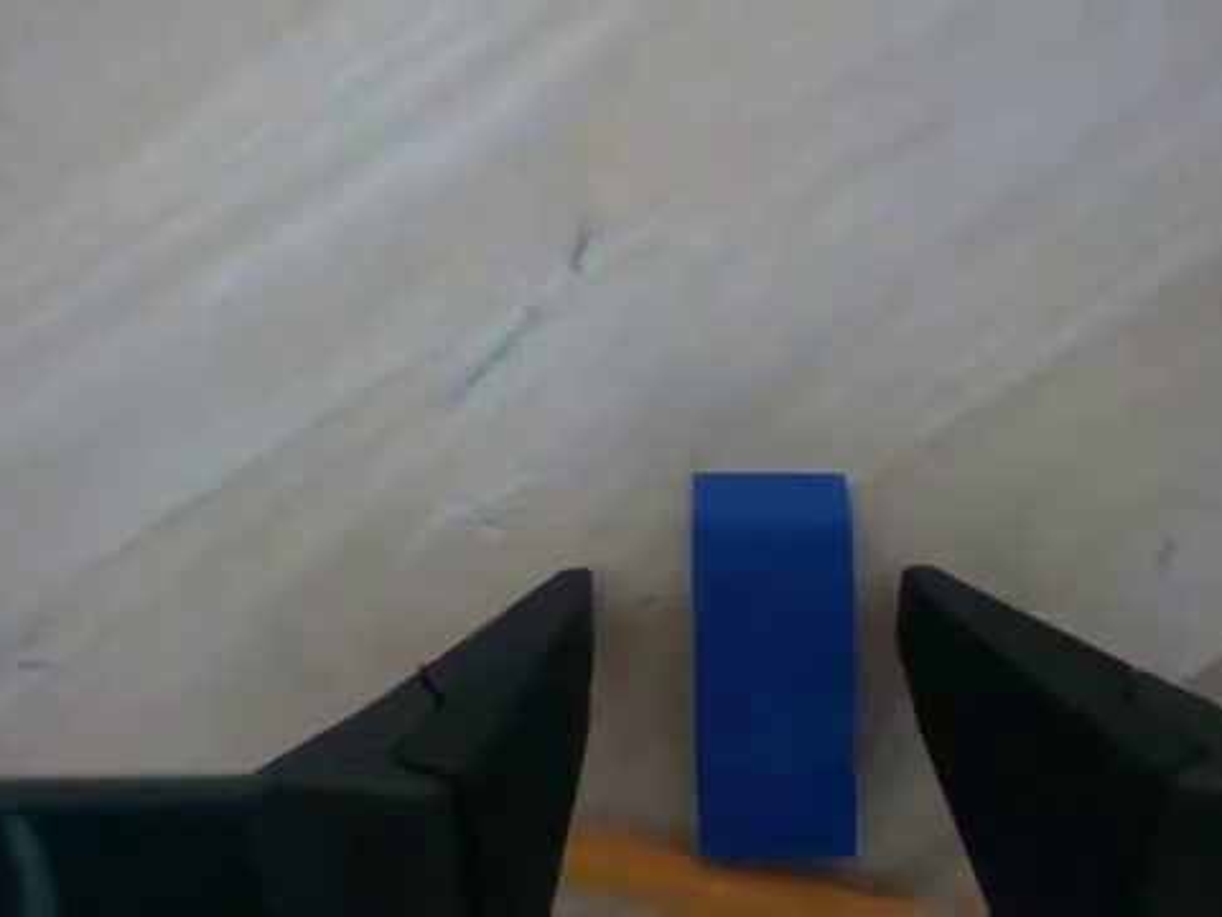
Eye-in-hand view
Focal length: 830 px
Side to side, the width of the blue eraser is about 2.0 centimeters.
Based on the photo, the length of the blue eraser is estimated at 5.0 centimeters.
